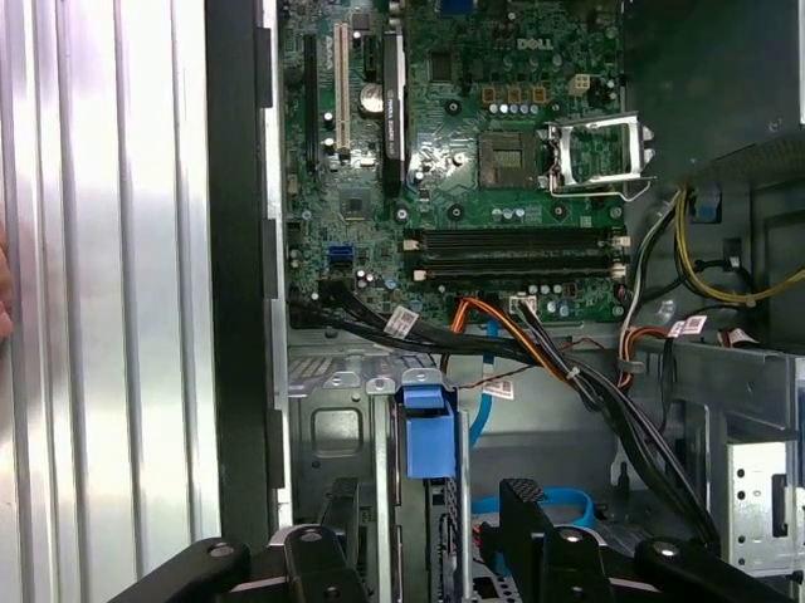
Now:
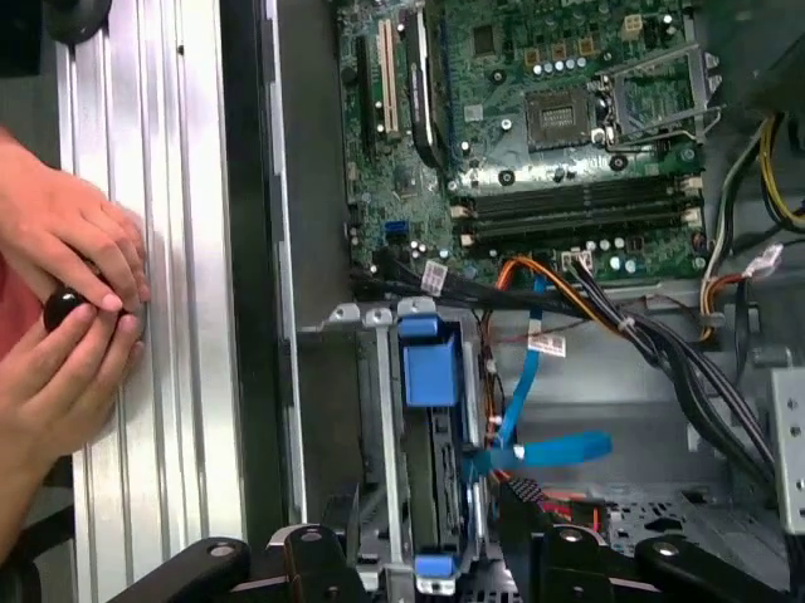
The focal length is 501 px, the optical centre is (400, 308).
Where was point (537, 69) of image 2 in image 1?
[493, 108]
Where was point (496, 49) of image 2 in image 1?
[453, 78]
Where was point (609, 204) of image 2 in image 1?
[548, 250]
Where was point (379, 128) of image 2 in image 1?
[326, 142]
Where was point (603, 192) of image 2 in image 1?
[544, 239]
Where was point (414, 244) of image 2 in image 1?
[361, 273]
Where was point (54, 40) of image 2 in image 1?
out of view
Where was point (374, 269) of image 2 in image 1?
[315, 296]
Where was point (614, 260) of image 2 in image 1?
[550, 303]
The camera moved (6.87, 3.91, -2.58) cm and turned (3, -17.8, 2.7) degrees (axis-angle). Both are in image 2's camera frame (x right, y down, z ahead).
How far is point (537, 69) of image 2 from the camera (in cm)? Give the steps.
Same point in image 1: (493, 108)
Lens distortion: small
With the camera's turn undone = (493, 108) rotated by (-3, 17.8, -2.7) degrees = (655, 109)
Disparity in x = 655 - 537 = 118 px
Pixels from centre = 655 - 400 = 255 px
Depth = (focal length · move right - pixels from centre · move ahead) / disparity = (501 · 6.87 - 255 · (-2.58)) / 118 = (3441.87 - (-657.9)) / 118 = 4099.77 / 118 = 34.7 cm
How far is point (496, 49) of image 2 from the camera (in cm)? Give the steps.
Same point in image 1: (453, 78)
Lens distortion: small
With the camera's turn undone = (453, 78) rotated by (-3, 17.8, -2.7) degrees = (606, 86)
Disparity in x = 606 - 496 = 110 px
Pixels from centre = 606 - 400 = 206 px
Depth = (focal length · move right - pixels from centre · move ahead) / disparity = (501 · 6.87 - 206 · (-2.58)) / 110 = (3441.87 - (-531.48)) / 110 = 3973.35 / 110 = 36.1 cm
